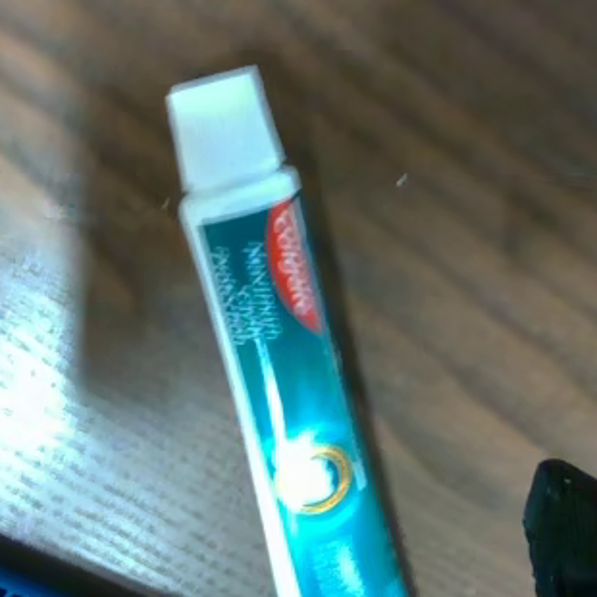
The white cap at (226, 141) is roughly 1.7 centimeters across.
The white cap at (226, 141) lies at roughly 10.8 centimeters from the camera.
